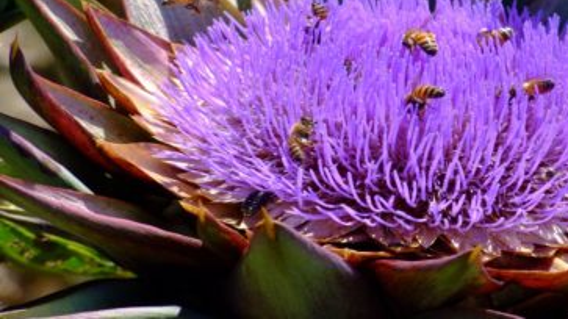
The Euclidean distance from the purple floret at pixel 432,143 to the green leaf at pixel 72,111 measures 87 mm.
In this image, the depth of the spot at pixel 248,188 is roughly 451 mm.
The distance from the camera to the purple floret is 454 mm.
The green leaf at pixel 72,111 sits 467 mm from the camera.
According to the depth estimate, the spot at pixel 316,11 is 493 mm from the camera.
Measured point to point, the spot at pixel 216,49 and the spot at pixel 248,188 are 60 mm apart.
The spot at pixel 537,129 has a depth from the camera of 465 mm.
